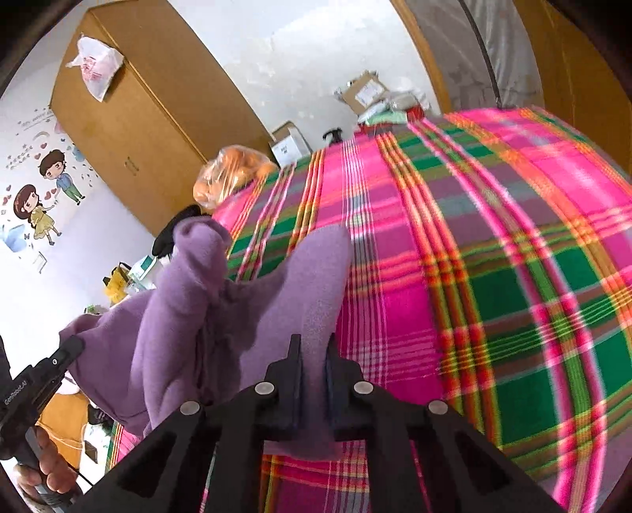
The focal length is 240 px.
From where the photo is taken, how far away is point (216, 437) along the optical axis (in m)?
0.062

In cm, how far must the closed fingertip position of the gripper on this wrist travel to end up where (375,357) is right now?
4.3

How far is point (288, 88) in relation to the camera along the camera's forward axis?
3.243ft

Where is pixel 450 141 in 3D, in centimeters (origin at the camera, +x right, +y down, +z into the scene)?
(19.1, -18.9, 25.8)

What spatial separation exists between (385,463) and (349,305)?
5.41 inches

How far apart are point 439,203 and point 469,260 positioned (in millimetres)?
75

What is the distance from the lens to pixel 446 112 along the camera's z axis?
870mm

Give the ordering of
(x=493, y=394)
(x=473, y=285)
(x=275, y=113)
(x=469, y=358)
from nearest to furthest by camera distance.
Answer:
1. (x=493, y=394)
2. (x=469, y=358)
3. (x=473, y=285)
4. (x=275, y=113)

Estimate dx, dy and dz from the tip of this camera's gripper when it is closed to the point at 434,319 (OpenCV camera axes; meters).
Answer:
(0.076, -0.009, 0.010)

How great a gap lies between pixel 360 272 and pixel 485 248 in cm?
10.4

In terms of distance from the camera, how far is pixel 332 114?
1.074m

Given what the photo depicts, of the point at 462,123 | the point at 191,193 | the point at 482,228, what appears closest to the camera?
the point at 482,228

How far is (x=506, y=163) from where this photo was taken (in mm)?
183

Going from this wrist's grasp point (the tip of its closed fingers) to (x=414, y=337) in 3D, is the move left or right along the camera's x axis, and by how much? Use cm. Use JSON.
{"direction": "right", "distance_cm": 6.2}

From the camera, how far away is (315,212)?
0.950 feet

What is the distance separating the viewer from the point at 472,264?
0.147 meters

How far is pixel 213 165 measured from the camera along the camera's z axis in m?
0.710

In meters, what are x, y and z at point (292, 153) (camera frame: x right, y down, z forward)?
(-0.114, -0.664, 1.177)

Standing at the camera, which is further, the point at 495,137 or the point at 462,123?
the point at 462,123

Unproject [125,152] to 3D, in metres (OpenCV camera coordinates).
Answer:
(-0.927, -0.615, 0.808)

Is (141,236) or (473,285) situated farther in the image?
(141,236)

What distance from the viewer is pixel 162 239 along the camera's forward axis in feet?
2.372

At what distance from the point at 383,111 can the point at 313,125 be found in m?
0.467

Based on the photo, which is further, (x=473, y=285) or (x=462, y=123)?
(x=462, y=123)

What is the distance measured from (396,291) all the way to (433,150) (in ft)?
0.738

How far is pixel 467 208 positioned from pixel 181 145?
102.2cm

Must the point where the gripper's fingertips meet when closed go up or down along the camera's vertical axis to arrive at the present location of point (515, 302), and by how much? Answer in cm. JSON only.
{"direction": "up", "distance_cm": 2.1}
